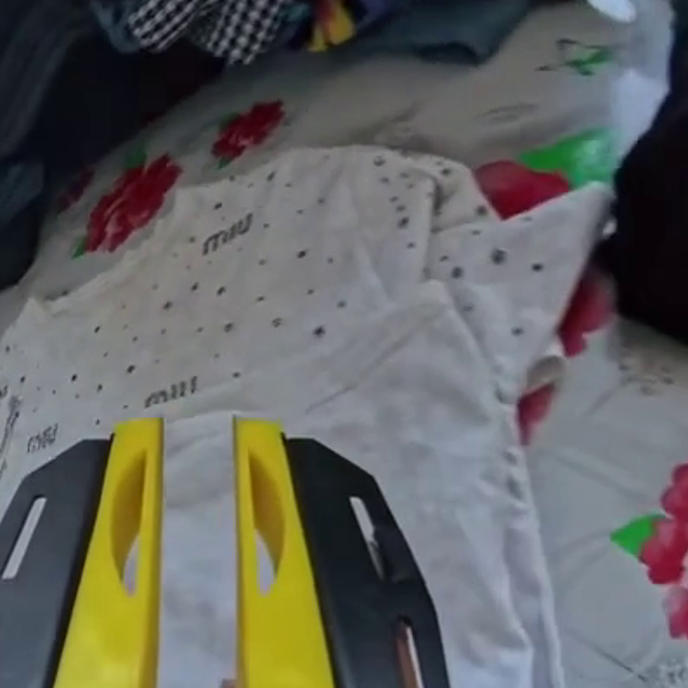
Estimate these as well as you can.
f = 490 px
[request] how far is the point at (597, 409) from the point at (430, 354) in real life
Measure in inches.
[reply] 3.3 in
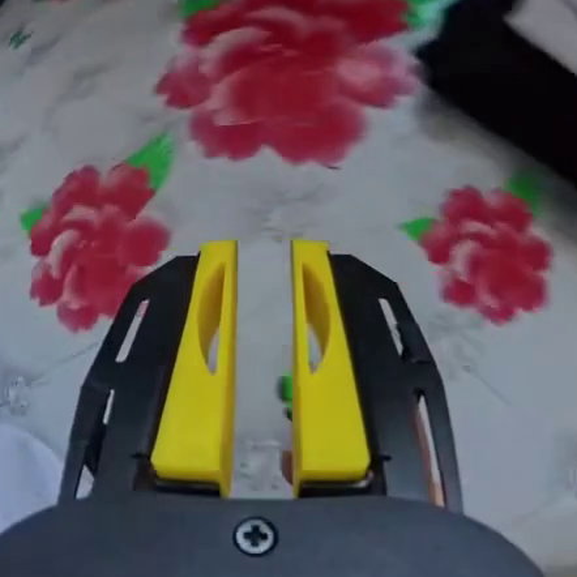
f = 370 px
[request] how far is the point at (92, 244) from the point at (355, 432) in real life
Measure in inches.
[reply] 9.7 in
